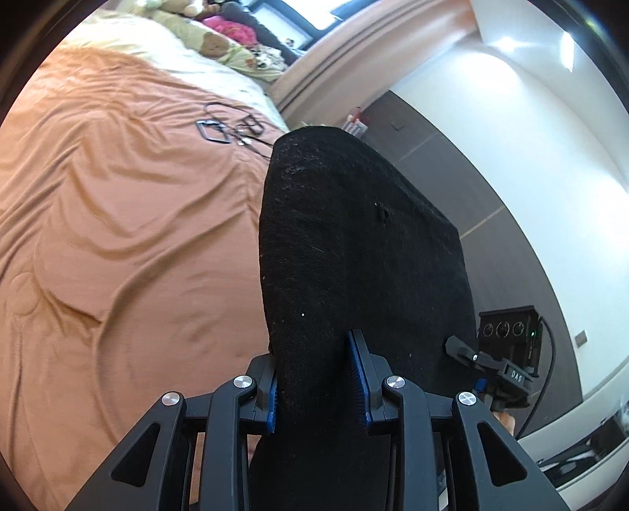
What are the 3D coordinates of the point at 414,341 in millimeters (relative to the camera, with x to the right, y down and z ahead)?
(74, 52, 164)

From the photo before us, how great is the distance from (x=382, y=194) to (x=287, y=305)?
11.9cm

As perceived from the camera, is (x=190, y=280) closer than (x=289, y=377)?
No

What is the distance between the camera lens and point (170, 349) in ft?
0.665

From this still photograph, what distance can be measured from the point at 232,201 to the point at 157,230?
20.6 centimetres

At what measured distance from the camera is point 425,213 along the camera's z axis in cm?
20.2

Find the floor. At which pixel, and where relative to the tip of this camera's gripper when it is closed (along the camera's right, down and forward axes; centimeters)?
[483,204], offset (97.9, -41.7, 97.8)

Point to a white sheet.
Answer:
(188,59)

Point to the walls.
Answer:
[511,117]

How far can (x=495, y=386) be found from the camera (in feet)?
0.513

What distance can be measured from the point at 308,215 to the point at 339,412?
0.338ft

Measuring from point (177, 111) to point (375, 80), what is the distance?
1.487 m

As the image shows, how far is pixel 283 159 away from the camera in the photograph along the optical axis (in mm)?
122

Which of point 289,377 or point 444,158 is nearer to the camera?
point 289,377

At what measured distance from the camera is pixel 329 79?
47.82 inches

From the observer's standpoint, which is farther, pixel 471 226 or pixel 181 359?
pixel 471 226

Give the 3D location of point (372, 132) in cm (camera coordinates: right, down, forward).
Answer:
(42.8, -101.7, 152.9)

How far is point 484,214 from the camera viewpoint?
1108 millimetres

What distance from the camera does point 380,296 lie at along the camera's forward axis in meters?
0.153

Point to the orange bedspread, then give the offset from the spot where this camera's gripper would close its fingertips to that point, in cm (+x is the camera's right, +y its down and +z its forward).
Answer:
[117,219], offset (-26.9, -10.5, 11.2)

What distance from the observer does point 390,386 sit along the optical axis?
76mm
